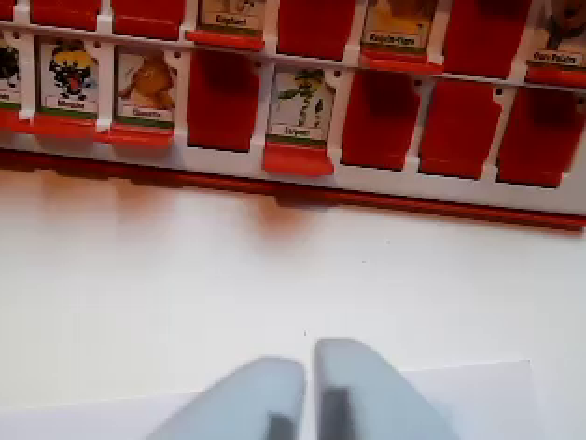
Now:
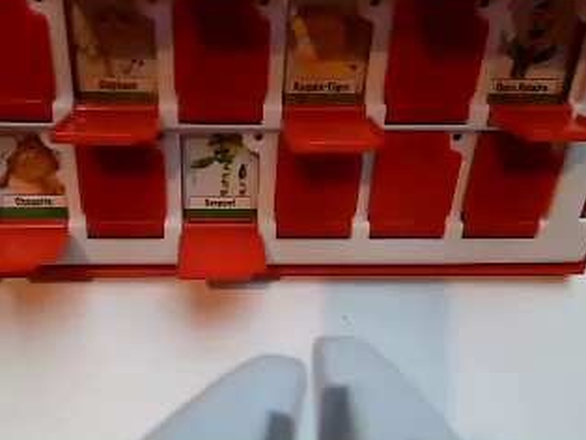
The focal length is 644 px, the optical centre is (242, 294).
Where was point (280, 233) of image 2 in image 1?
[344, 160]
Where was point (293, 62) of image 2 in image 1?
[372, 16]
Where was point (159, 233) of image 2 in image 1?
[245, 148]
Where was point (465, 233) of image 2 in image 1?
[498, 178]
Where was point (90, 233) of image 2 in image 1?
[189, 142]
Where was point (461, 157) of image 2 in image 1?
[501, 109]
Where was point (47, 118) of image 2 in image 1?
[174, 37]
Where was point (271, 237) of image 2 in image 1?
[336, 162]
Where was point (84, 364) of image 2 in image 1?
[168, 251]
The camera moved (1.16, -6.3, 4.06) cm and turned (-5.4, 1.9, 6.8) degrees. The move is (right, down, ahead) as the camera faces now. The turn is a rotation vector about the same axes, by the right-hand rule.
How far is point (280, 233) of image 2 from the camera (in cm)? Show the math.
Match in image 1: (344, 160)
Lens distortion: small
Corrected for the turn = (344, 160) rotated by (5.4, -1.9, -6.8) degrees = (304, 86)
Parallax in y = 86 − 233 = -147 px
Pixels from centre = 86 − 294 = -208 px
Depth = (focal length × move down − pixels from centre × move ahead) ÷ parallax = (644 × (-6.3) − (-208) × 4.06) ÷ (-147) = (-4057.2 − (-844.48)) ÷ (-147) = -3212.72 ÷ (-147) = 21.9 cm
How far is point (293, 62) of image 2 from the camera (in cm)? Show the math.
Match in image 1: (372, 16)
Lens distortion: small
Corrected for the turn = (372, 16) rotated by (5.4, -1.9, -6.8) degrees = (317, -70)
Parallax in y = -70 − 62 = -132 px
Pixels from centre = -70 − 294 = -364 px
Depth = (focal length × move down − pixels from centre × move ahead) ÷ parallax = (644 × (-6.3) − (-364) × 4.06) ÷ (-132) = (-4057.2 − (-1477.84)) ÷ (-132) = -2579.36 ÷ (-132) = 19.5 cm
